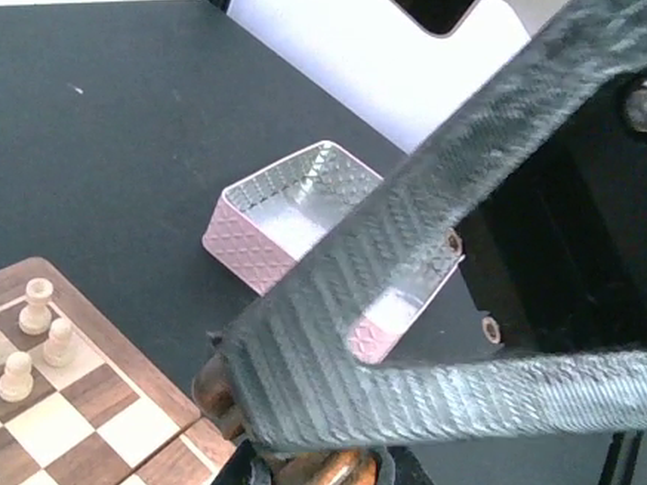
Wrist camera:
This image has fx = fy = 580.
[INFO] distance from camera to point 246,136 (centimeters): 60.1
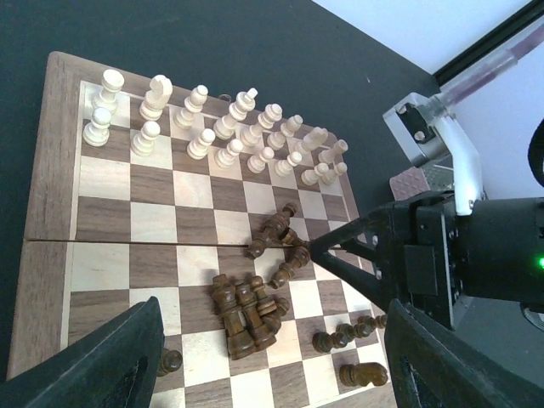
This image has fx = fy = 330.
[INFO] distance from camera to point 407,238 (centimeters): 18.0
